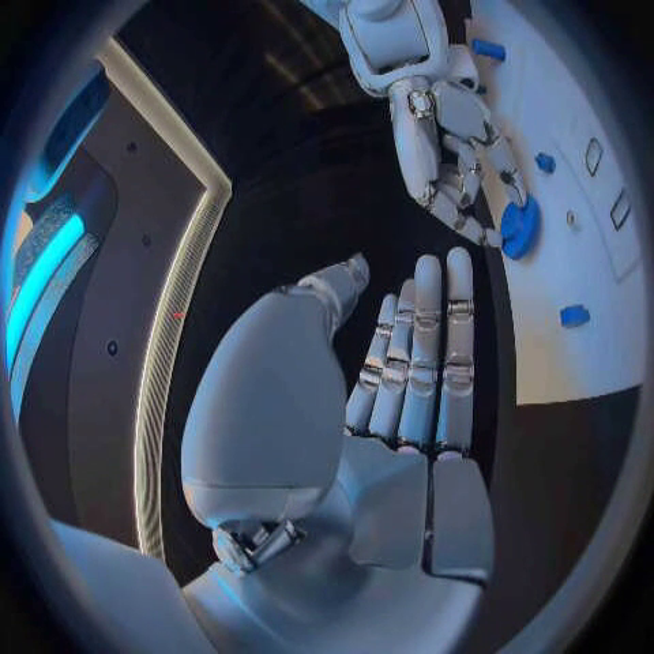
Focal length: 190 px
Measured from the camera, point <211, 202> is 1165 millimeters away.
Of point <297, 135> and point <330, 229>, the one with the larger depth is point <297, 135>.
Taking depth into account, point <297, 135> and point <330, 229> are 765 millimeters apart.
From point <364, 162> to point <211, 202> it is 1220 millimeters.
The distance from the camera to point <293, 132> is 931 millimeters.
